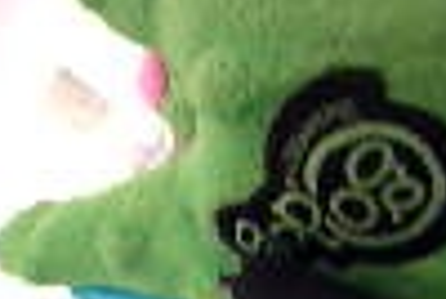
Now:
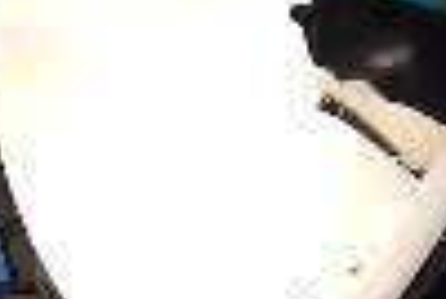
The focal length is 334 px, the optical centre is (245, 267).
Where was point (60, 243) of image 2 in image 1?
out of view
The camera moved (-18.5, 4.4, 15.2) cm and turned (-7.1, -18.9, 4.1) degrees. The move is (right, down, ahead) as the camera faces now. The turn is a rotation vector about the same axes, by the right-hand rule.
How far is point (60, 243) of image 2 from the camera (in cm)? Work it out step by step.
Same point in image 1: out of view, so can't triangulate
Depth by eye ≈ 24.5 cm
